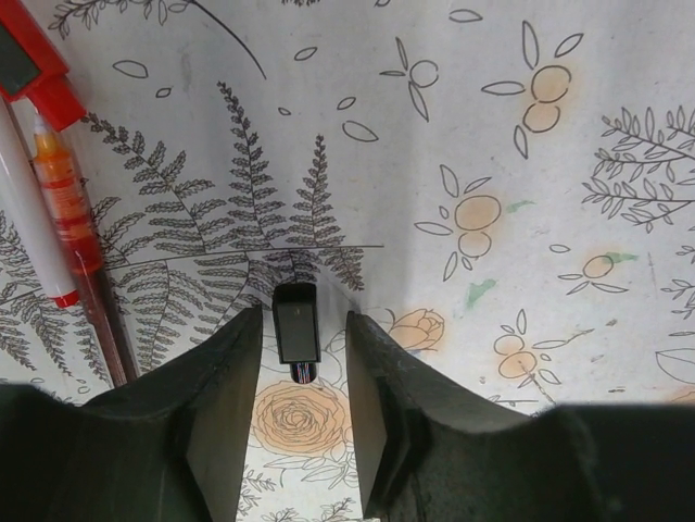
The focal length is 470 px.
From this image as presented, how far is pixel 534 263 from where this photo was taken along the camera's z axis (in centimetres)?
14.5

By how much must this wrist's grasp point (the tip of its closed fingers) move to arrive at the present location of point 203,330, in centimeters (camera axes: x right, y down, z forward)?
(-3.2, 0.3, 0.3)

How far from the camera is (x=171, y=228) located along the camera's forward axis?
0.133 meters

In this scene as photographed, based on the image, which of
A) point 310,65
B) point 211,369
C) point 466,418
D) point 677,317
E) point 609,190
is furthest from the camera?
point 677,317

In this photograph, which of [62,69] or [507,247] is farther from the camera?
[507,247]

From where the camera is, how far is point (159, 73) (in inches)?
4.44

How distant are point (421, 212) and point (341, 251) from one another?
0.026 metres

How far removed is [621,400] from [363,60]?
14.9cm

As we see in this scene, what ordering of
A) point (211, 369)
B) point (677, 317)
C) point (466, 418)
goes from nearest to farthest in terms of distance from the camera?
1. point (466, 418)
2. point (211, 369)
3. point (677, 317)

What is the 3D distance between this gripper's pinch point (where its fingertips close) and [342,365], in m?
0.025

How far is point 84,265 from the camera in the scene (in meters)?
0.128

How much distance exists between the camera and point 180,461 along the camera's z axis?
0.061 metres

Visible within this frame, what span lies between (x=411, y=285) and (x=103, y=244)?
0.094 meters

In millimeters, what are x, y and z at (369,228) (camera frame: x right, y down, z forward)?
(6, -9, 137)

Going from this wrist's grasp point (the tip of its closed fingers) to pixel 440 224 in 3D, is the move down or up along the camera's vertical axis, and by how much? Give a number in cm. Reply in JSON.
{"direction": "up", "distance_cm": 3.1}

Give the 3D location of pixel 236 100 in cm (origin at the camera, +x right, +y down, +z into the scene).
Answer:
(-2.9, -4.1, 11.7)

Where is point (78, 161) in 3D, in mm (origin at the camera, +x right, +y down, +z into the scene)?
(-74, -28, 122)

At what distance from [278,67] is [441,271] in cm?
7.5

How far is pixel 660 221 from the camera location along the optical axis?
0.140m

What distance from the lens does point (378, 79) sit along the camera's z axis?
0.117m

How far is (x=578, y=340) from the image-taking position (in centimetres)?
16.1

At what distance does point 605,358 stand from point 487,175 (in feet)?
0.269

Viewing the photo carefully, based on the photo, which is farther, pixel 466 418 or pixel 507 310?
pixel 507 310

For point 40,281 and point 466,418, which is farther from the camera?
point 40,281

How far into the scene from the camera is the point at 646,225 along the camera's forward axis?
14.1 cm

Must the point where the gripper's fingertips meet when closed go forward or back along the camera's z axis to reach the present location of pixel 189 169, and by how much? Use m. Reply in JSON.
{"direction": "back", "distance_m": 0.023}

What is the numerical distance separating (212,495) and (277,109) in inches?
3.52
